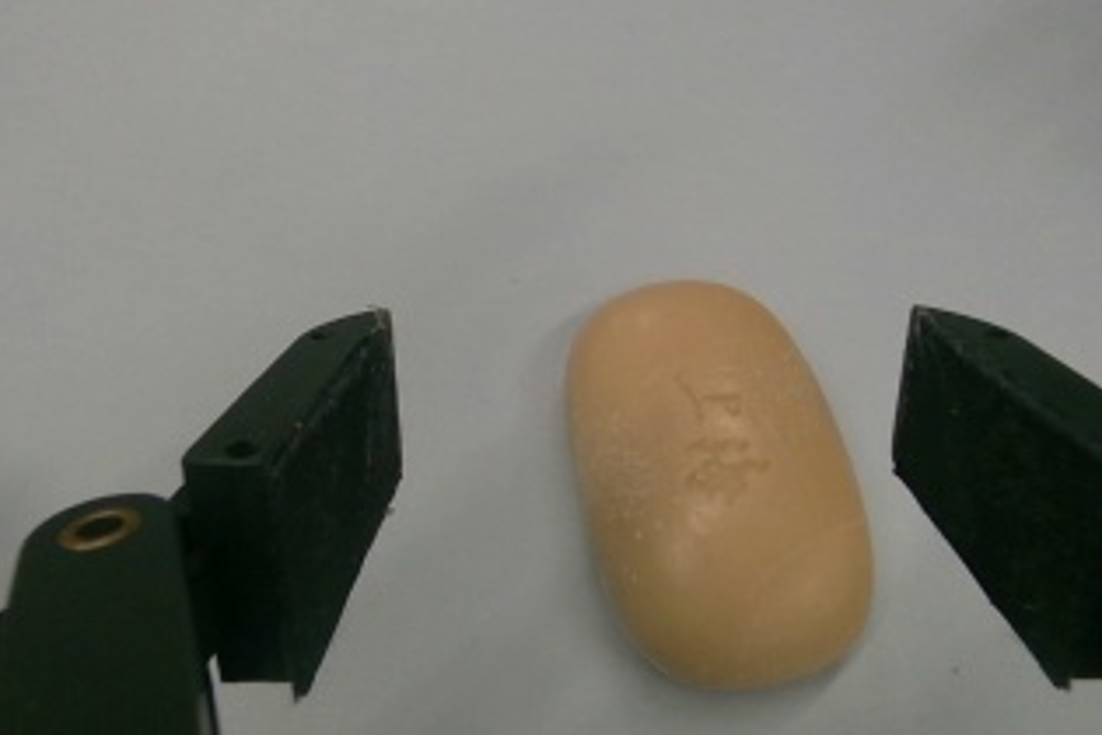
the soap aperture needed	56 mm
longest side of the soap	87 mm
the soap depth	149 mm
